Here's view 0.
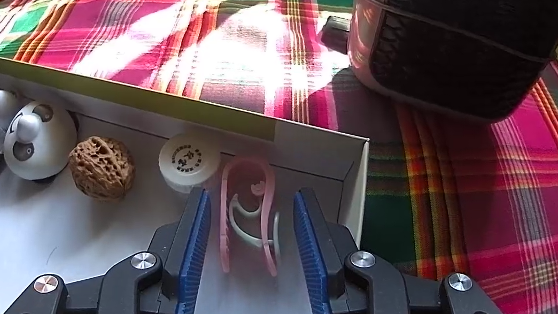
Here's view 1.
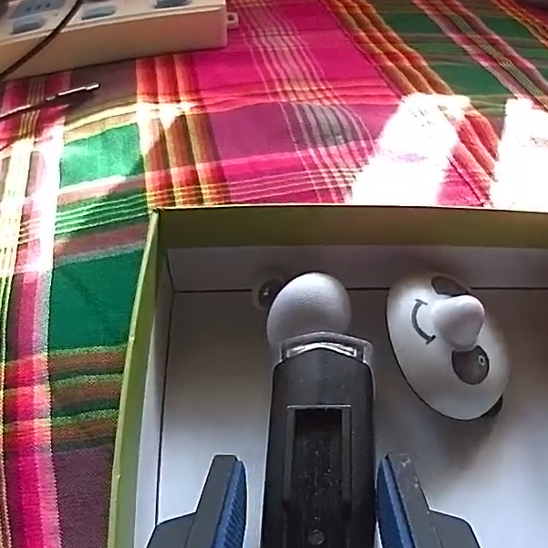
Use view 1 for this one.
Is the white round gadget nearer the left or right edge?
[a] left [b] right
[b]

